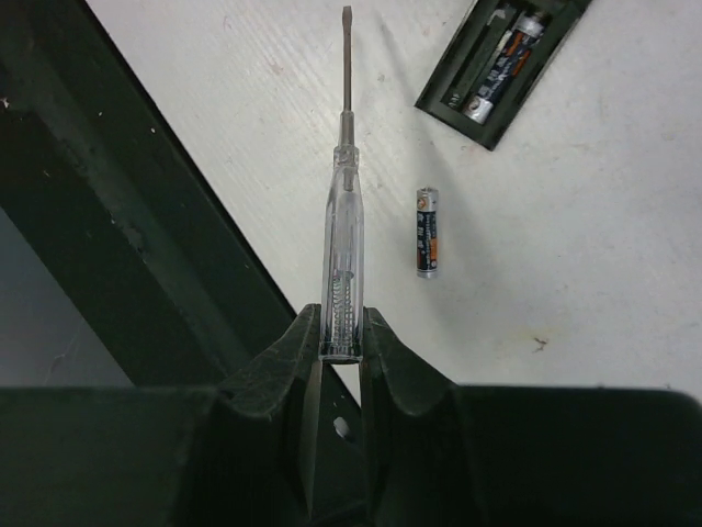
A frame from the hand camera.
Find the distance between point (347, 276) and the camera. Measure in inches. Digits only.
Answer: 5.2
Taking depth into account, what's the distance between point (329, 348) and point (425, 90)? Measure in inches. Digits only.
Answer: 5.1
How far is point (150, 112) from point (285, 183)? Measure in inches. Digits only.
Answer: 3.3
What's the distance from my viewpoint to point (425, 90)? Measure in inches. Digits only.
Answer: 7.5
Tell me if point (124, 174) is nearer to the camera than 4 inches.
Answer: No
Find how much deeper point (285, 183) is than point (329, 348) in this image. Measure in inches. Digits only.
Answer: 4.2
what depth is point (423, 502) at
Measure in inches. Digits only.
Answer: 1.9
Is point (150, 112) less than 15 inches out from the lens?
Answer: Yes
